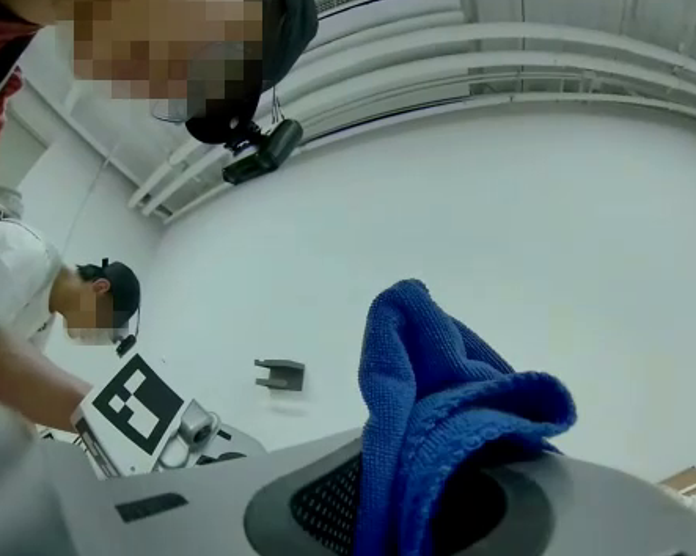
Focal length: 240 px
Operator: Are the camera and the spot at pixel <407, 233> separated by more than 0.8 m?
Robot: yep
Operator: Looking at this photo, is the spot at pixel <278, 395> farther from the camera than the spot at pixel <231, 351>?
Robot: nope
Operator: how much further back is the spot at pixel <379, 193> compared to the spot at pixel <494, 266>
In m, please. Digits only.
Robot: 0.476
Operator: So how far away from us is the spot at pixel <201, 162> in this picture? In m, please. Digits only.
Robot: 1.940
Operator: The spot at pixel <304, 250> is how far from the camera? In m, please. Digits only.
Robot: 1.236
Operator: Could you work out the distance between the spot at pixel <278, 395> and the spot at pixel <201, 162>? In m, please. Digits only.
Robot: 2.072
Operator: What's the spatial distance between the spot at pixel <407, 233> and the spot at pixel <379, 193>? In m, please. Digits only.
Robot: 0.346
